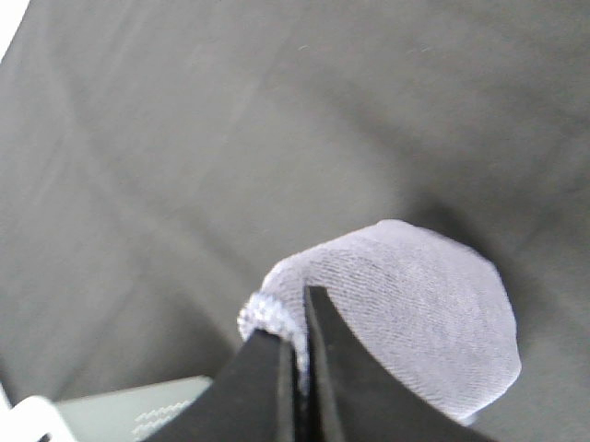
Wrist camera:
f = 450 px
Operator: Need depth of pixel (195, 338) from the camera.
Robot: 521 mm
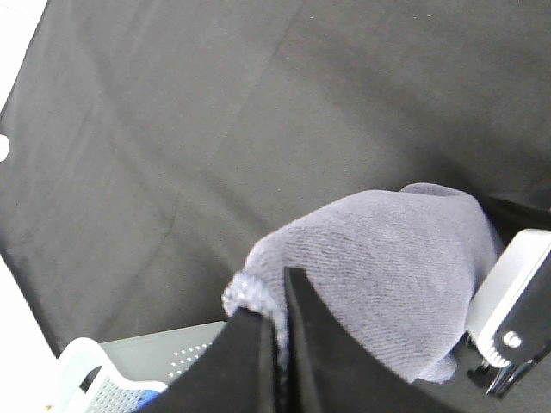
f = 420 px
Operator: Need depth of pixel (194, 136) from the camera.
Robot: 593 mm
